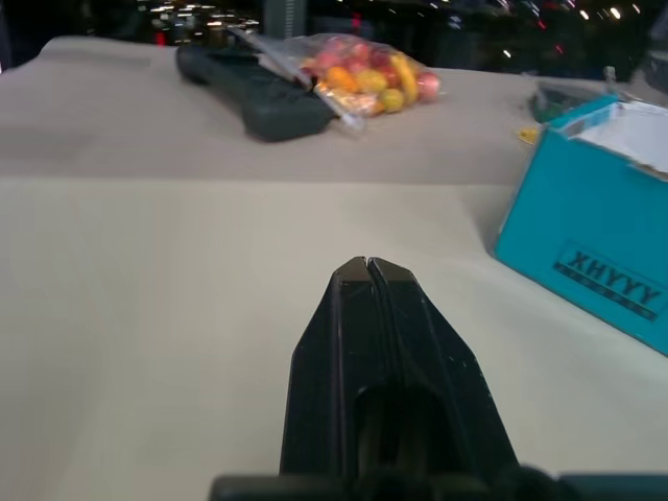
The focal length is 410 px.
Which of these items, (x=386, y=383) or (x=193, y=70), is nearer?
(x=386, y=383)

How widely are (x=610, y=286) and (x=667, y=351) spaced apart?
0.04m

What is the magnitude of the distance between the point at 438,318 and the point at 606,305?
0.20 metres

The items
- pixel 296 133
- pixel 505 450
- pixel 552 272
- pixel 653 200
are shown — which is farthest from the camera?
pixel 296 133

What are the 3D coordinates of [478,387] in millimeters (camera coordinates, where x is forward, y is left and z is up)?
(61, -22, -21)

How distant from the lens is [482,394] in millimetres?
61

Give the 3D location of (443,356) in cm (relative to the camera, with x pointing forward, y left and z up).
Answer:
(6.4, -1.7, -1.7)

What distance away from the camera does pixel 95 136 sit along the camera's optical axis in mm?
341

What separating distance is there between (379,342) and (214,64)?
1.365 feet

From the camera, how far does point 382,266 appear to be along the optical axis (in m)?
0.08

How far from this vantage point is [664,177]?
18.6 centimetres

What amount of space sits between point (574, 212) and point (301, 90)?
0.25 m

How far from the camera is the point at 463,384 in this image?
61 mm

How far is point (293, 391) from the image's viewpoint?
0.205 feet

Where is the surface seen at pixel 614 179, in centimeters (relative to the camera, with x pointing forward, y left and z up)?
(20.0, -13.8, 3.6)

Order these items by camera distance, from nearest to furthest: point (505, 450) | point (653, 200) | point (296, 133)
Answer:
point (505, 450) → point (653, 200) → point (296, 133)

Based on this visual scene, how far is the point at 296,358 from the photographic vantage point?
0.225 feet

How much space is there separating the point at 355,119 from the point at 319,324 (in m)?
0.34

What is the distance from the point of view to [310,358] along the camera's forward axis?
66mm

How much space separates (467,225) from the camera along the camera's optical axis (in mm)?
285

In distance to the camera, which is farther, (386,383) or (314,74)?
(314,74)

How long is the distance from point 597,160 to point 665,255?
56mm

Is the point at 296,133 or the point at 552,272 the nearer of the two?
the point at 552,272
